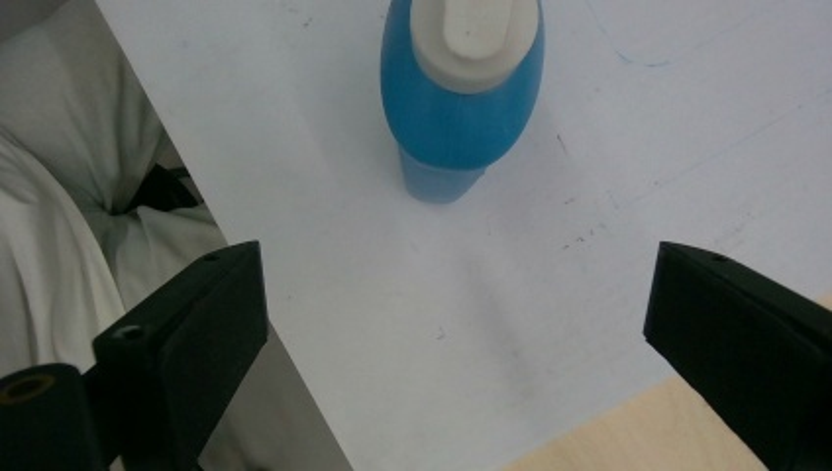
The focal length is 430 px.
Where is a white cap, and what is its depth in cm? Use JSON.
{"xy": [471, 34], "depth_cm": 10.0}
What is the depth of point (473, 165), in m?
0.145
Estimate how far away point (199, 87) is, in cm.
29.5
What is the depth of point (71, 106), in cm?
42.3
